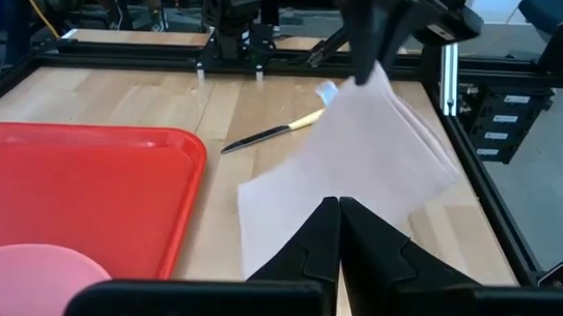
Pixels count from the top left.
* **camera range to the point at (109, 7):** 2567 mm.
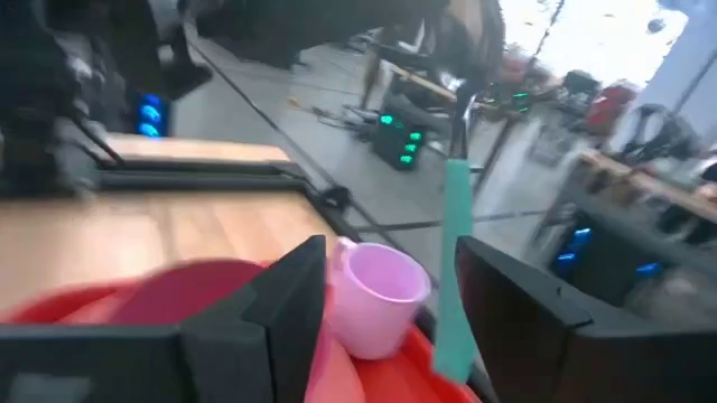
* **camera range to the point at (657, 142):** 2765 mm.
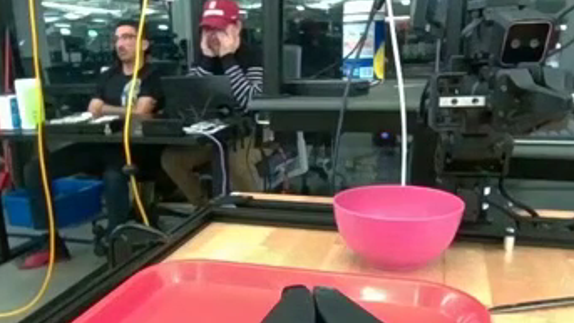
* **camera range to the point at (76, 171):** 2682 mm.
